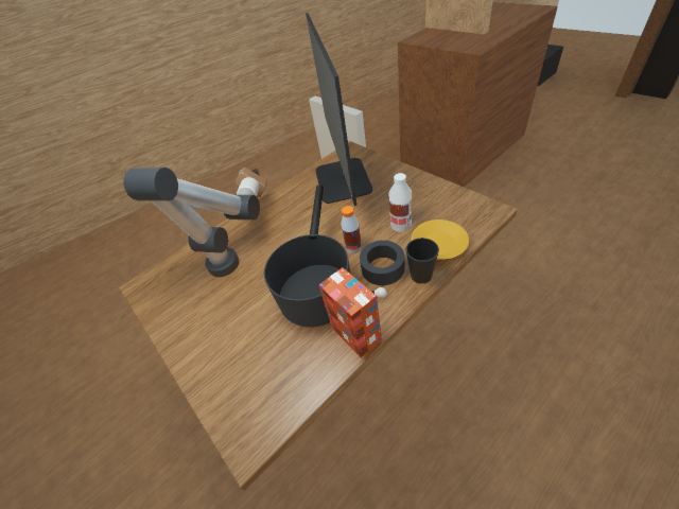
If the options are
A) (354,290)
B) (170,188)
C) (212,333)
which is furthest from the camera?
(212,333)

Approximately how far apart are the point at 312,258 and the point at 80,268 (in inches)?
88.74

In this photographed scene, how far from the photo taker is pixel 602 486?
47.12 inches

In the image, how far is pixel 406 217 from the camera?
95.6cm

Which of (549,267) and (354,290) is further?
(549,267)

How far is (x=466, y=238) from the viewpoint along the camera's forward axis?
913 millimetres

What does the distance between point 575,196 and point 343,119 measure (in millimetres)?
2009

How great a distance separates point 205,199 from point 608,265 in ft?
6.436

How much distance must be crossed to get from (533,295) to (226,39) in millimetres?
2570

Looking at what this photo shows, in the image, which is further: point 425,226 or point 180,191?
point 425,226

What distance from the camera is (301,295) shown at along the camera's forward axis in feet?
2.908

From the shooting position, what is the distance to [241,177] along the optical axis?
104.6 centimetres

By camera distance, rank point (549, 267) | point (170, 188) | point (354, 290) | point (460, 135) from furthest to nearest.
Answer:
point (460, 135) > point (549, 267) > point (170, 188) > point (354, 290)

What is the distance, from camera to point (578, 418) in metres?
1.344

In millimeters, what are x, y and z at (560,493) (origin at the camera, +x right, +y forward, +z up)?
(765, 1200, -828)

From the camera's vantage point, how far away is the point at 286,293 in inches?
35.36

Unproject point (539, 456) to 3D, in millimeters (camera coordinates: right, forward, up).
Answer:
(738, 1281, -746)

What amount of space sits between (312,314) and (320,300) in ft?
0.166

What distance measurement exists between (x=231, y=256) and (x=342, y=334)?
413 mm

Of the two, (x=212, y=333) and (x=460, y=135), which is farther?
(x=460, y=135)

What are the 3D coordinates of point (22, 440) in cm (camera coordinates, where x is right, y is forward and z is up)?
(-147.8, 161.9, -86.9)

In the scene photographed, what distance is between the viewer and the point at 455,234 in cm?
94.0

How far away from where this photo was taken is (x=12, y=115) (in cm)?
206.2
